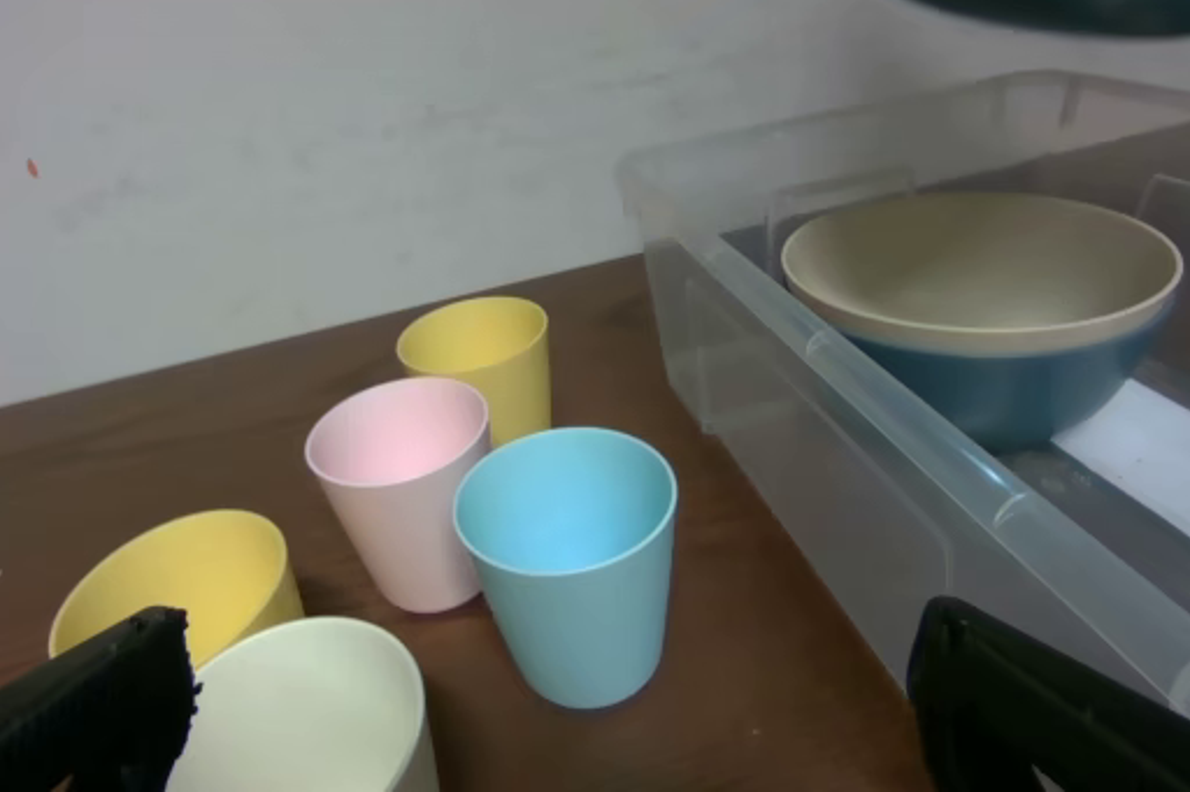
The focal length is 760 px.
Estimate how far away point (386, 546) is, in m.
0.300
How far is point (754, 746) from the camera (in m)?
0.254
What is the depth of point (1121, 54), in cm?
64.1
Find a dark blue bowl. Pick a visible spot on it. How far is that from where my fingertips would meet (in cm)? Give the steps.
Where the fingertips would meet: at (527, 642), depth ~ 9.5 cm
Dark blue bowl: at (1030, 386), depth ~ 31.7 cm
Forward = object depth - fingertip depth = 31.7 - 9.5 = 22.2 cm
Right of the fingertips ~ 21.1 cm
Down from the fingertips ~ -2.9 cm
Total distance = sqrt(forward**2 + right**2 + down**2) = sqrt(22.2**2 + 21.1**2 + (-2.9)**2) = 30.8 cm
